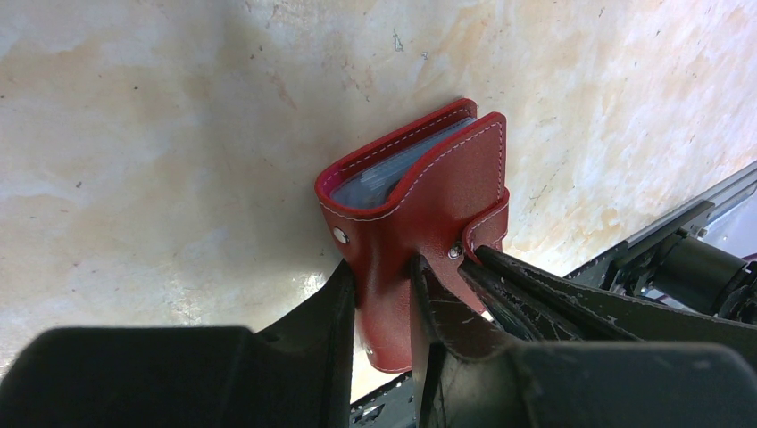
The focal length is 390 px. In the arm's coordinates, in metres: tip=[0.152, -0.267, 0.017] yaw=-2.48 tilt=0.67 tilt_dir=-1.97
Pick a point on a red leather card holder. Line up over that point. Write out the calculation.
Red leather card holder: at (440, 216)
Going straight down, the gripper lands at: (384, 264)
Error right in the picture ≈ 0.016 m
Error up in the picture ≈ 0.022 m
Picture right, in the arm's axes = (cos(yaw), sin(yaw)) = (cos(-2.48), sin(-2.48)) = (-0.789, -0.614)
Picture up, in the arm's axes = (-sin(yaw), cos(yaw)) = (0.614, -0.789)
Move = error right × picture right + error up × picture up = 0.016 × (-0.789, -0.614) + 0.022 × (0.614, -0.789) = (0.001, -0.027) m
Goal = tip + move = (0.152, -0.267) + (0.001, -0.027) = (0.153, -0.294) m
Distance to move = √(0.001² + (-0.027)²) = 0.027 m
Lined up already (within 0.02 m)? 0.027 ≥ 0.02, so no
